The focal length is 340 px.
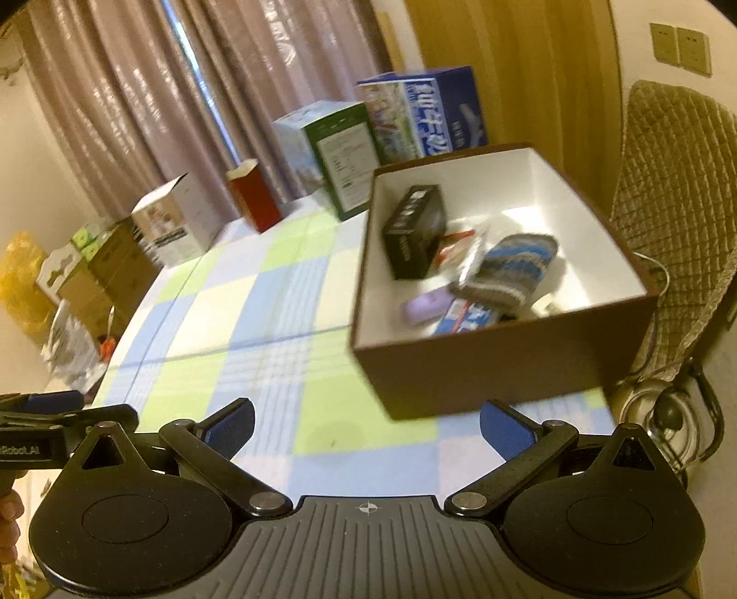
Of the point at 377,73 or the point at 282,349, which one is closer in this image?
the point at 282,349

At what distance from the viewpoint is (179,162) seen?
138.8cm

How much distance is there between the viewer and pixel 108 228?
1241 millimetres

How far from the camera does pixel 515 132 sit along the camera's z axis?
2.129 feet

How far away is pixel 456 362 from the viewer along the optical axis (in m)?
0.249

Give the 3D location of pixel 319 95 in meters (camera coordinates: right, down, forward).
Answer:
(-0.203, -0.949, 1.231)

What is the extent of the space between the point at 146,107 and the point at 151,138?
0.553 feet

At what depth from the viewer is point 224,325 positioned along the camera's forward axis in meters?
0.528

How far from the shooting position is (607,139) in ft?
2.075

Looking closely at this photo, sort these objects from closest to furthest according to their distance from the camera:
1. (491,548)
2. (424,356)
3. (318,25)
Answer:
(491,548) < (424,356) < (318,25)

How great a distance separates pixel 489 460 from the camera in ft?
0.880

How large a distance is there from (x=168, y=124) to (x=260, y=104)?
18.69 inches

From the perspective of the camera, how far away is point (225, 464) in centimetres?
6.8

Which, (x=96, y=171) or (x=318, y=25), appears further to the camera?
(x=96, y=171)

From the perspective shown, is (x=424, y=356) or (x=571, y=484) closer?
(x=571, y=484)

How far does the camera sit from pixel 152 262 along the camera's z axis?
1417 mm

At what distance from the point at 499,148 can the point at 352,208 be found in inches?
11.64

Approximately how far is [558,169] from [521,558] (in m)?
0.444

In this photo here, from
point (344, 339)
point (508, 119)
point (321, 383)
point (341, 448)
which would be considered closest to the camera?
point (341, 448)

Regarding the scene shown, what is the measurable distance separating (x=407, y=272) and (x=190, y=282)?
1.615 feet

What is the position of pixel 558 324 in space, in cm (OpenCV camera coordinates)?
(13.2, 0.4, 21.3)

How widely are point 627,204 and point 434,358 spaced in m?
0.742

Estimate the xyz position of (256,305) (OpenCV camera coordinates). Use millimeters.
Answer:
(-179, -23, 539)
